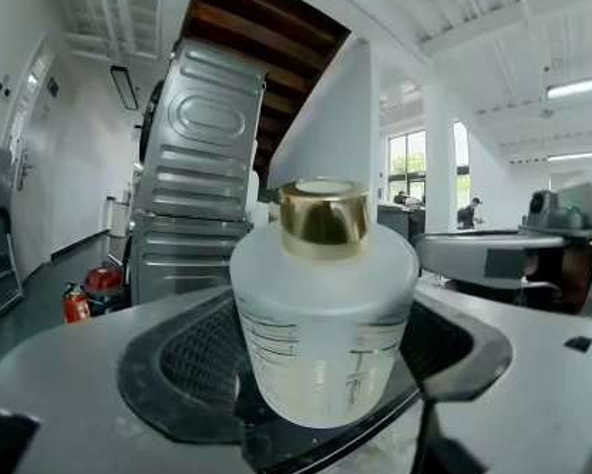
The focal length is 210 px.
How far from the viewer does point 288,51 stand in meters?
1.33

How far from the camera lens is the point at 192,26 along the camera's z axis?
1.03 meters

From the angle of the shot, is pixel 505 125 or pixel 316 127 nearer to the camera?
pixel 316 127

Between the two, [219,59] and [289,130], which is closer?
[219,59]

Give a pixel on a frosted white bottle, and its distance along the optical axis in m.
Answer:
(322,313), 0.063 m

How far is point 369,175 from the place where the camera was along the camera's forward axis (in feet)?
4.41

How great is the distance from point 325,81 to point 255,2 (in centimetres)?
97.7

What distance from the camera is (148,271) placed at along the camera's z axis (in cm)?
83.7

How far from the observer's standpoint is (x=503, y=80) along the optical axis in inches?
54.20

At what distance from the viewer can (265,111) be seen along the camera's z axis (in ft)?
6.46

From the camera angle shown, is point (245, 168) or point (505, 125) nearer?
point (245, 168)

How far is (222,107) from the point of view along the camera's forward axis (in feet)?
2.81

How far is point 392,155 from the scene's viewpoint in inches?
230.91

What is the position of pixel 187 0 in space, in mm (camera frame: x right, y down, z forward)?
(-844, -1590, 858)

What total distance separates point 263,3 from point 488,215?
6.73 meters

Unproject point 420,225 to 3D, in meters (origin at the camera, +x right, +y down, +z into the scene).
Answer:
(1.224, -0.071, 1.934)

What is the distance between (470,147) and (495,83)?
438.9 centimetres

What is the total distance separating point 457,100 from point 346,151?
1921 mm
